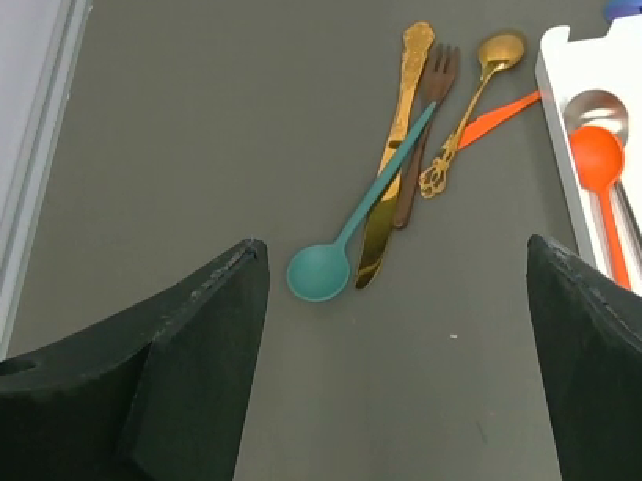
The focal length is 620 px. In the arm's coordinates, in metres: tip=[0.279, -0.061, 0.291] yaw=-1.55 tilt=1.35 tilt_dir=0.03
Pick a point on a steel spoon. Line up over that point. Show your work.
Steel spoon: pixel (605, 115)
Going straight down, the gripper lands at: (430, 399)
Offset right in the picture ≈ 0.129 m
Offset up in the picture ≈ 0.183 m
Picture right, in the arm's axes = (cos(yaw), sin(yaw)) = (cos(-1.55), sin(-1.55)) = (0.021, -1.000)
Picture up, in the arm's axes = (-sin(yaw), cos(yaw)) = (1.000, 0.021)
Move = offset right × picture right + offset up × picture up = 0.129 × (0.021, -1.000) + 0.183 × (1.000, 0.021) = (0.186, -0.125) m
Target = tip + move = (0.279, -0.061) + (0.186, -0.125) = (0.465, -0.186) m
Distance to move = √(0.186² + (-0.125)²) = 0.224 m
Lined up before the move (within 0.02 m)? 0.224 ≥ 0.02, so no
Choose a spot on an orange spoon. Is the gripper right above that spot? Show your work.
Orange spoon: pixel (603, 187)
Going straight down, the gripper lands at: (430, 399)
Offset right in the picture ≈ 0.123 m
Offset up in the picture ≈ 0.133 m
Picture right, in the arm's axes = (cos(yaw), sin(yaw)) = (cos(-1.55), sin(-1.55)) = (0.021, -1.000)
Picture up, in the arm's axes = (-sin(yaw), cos(yaw)) = (1.000, 0.021)
Move = offset right × picture right + offset up × picture up = 0.123 × (0.021, -1.000) + 0.133 × (1.000, 0.021) = (0.136, -0.120) m
Target = tip + move = (0.279, -0.061) + (0.136, -0.120) = (0.415, -0.181) m
Distance to move = √(0.136² + (-0.120)²) = 0.181 m
Lined up (within 0.02 m)? 0.181 ≥ 0.02, so no
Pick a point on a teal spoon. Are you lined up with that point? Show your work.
Teal spoon: pixel (321, 271)
Going straight down, the gripper lands at: (430, 399)
Offset right in the picture ≈ -0.073 m
Offset up in the picture ≈ 0.084 m
Picture right, in the arm's axes = (cos(yaw), sin(yaw)) = (cos(-1.55), sin(-1.55)) = (0.021, -1.000)
Picture up, in the arm's axes = (-sin(yaw), cos(yaw)) = (1.000, 0.021)
Move = offset right × picture right + offset up × picture up = -0.073 × (0.021, -1.000) + 0.084 × (1.000, 0.021) = (0.082, 0.075) m
Target = tip + move = (0.279, -0.061) + (0.082, 0.075) = (0.361, 0.014) m
Distance to move = √(0.082² + 0.075²) = 0.111 m
Lined up (within 0.02 m)? 0.111 ≥ 0.02, so no
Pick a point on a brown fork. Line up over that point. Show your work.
Brown fork: pixel (426, 132)
Going straight down, the gripper lands at: (430, 399)
Offset right in the picture ≈ 0.002 m
Offset up in the picture ≈ 0.191 m
Picture right, in the arm's axes = (cos(yaw), sin(yaw)) = (cos(-1.55), sin(-1.55)) = (0.021, -1.000)
Picture up, in the arm's axes = (-sin(yaw), cos(yaw)) = (1.000, 0.021)
Move = offset right × picture right + offset up × picture up = 0.002 × (0.021, -1.000) + 0.191 × (1.000, 0.021) = (0.191, 0.002) m
Target = tip + move = (0.279, -0.061) + (0.191, 0.002) = (0.470, -0.059) m
Distance to move = √(0.191² + 0.002²) = 0.191 m
Lined up before the move (within 0.02 m)? 0.191 ≥ 0.02, so no
